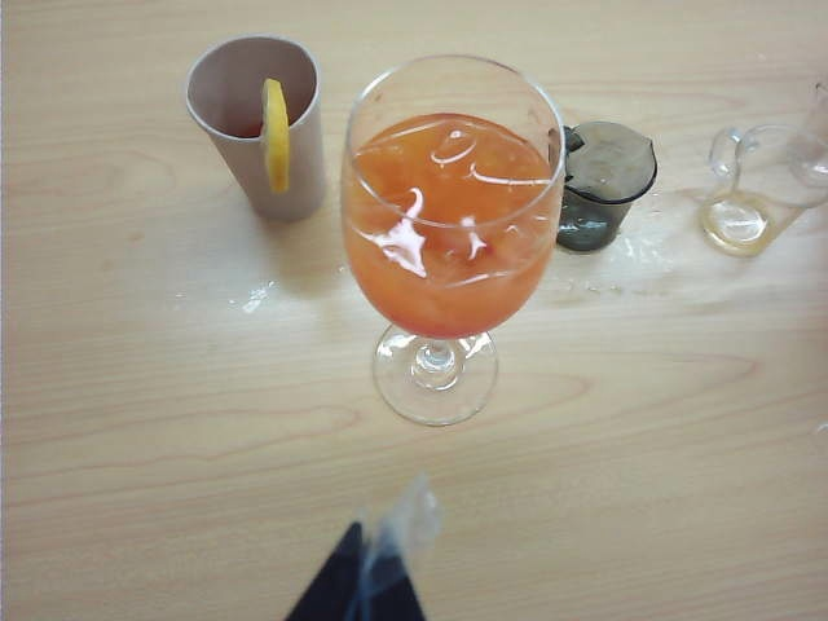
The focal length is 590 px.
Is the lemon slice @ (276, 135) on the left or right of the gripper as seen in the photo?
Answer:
left
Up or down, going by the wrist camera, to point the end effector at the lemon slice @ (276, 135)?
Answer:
up
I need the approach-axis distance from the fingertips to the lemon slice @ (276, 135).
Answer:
0.217 meters
